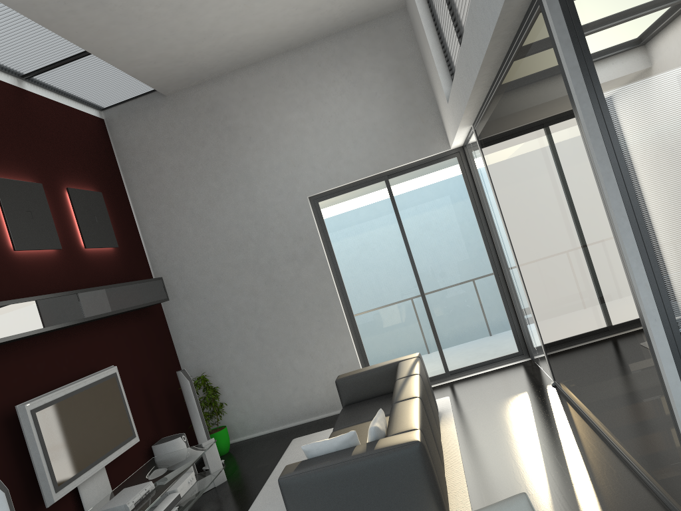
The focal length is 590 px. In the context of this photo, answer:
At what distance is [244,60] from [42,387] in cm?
435

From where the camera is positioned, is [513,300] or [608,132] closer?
[608,132]

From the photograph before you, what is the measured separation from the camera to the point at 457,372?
7.31 m

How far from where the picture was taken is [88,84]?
6742mm

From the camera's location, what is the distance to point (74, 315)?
5275 mm

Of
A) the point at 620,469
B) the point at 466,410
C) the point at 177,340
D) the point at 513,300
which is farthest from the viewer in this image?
the point at 177,340

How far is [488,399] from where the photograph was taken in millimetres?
6042

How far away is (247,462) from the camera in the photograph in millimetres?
6489

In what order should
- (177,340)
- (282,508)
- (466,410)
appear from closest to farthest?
(282,508) → (466,410) → (177,340)

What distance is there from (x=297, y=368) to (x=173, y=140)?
10.9ft

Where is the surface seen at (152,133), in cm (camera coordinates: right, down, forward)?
(-242, -157, 760)

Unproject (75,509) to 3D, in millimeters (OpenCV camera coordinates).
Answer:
(-2231, 2136, 4966)

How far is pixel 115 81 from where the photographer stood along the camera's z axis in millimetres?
6899

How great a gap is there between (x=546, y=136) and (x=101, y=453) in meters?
4.49

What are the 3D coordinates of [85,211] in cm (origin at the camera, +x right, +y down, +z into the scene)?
(-279, -48, 645)

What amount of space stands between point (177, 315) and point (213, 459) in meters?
2.22

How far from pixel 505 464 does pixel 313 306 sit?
139 inches

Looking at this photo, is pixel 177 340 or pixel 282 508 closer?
pixel 282 508

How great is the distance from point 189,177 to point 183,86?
114 cm

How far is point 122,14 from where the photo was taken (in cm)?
529

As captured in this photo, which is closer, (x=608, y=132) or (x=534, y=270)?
(x=608, y=132)

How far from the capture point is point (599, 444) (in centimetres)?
422

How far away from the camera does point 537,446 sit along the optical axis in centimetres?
452
